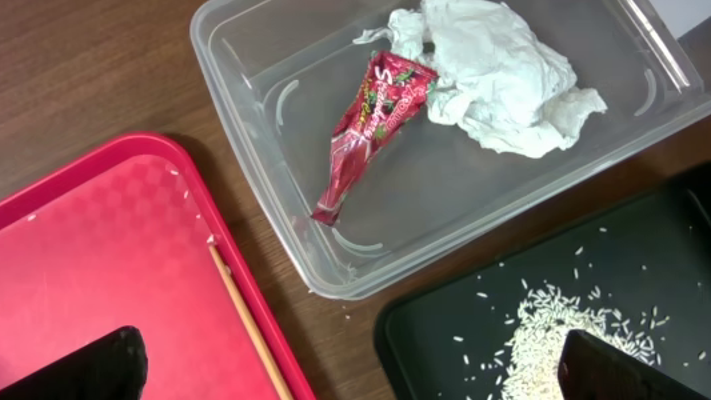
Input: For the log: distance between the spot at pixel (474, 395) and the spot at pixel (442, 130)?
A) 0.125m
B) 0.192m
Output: B)
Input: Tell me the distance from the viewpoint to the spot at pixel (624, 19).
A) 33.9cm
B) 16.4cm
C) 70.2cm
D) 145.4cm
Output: A)
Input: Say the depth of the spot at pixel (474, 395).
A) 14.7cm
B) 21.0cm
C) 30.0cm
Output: C)
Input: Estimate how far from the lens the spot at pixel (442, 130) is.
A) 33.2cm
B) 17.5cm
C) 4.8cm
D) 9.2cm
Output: A)
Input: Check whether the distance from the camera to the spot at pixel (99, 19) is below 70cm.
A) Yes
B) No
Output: A)
